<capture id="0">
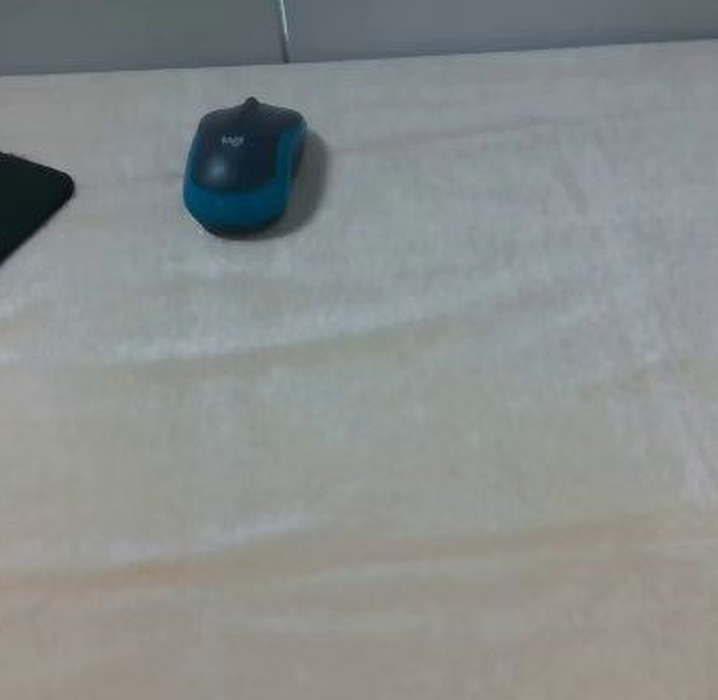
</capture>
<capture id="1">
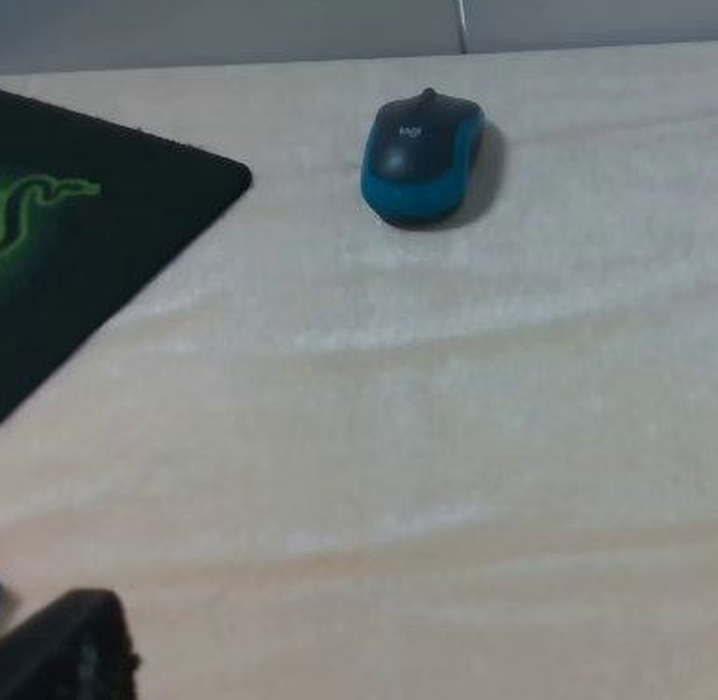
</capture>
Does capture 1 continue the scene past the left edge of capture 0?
yes
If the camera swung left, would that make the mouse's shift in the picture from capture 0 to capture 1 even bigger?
yes
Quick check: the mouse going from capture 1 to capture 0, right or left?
left
